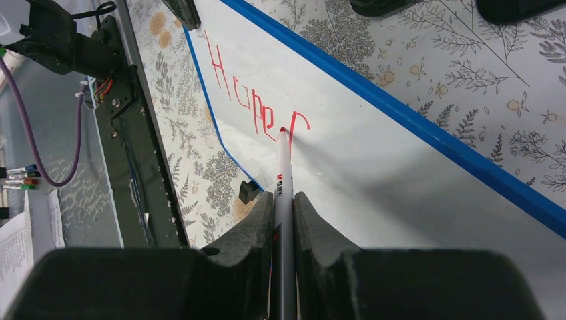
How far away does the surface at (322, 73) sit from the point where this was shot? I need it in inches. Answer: 5.0 inches
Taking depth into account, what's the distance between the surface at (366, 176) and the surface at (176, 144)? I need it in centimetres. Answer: 35.1 centimetres
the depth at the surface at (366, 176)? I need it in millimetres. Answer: 150 millimetres
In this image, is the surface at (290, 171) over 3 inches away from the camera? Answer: Yes
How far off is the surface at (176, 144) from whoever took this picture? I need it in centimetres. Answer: 43.2 centimetres
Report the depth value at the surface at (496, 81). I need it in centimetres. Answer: 25.0 centimetres
